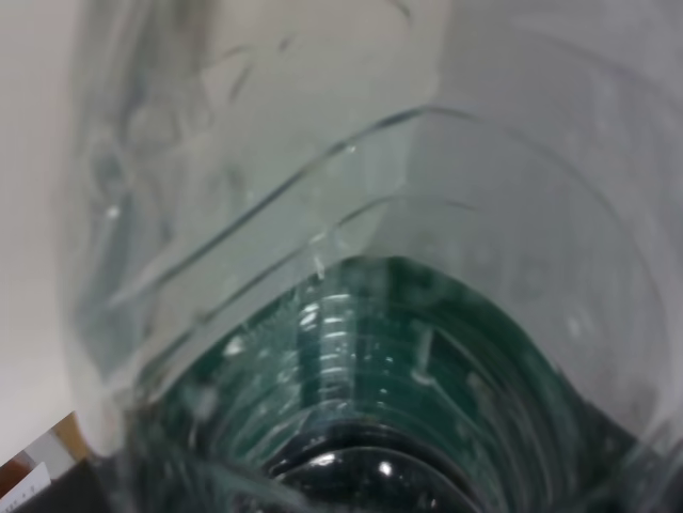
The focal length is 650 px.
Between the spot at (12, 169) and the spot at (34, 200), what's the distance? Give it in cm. 2.1 centimeters
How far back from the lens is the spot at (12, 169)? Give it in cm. 22.8 centimeters
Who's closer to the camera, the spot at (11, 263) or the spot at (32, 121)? the spot at (32, 121)
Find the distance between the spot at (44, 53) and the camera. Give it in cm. 20.3 centimeters
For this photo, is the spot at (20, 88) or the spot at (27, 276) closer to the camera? the spot at (20, 88)
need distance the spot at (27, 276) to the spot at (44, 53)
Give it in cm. 10.9 centimeters
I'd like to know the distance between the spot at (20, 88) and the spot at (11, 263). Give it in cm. 8.6 centimeters
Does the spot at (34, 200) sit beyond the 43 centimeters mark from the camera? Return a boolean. false
